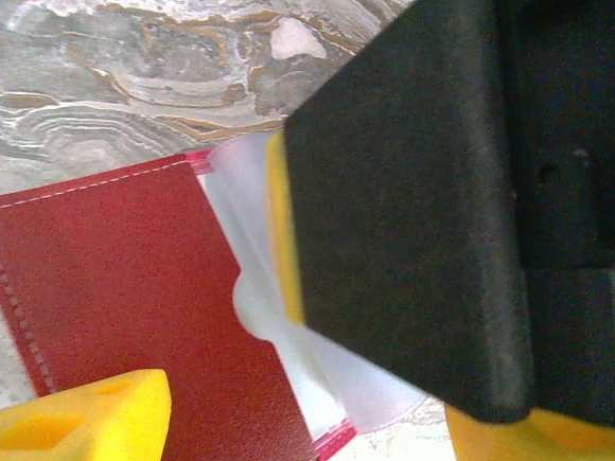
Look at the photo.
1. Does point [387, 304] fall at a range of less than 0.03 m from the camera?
no
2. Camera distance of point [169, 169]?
0.126 m.
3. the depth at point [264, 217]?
Estimated at 0.131 m.
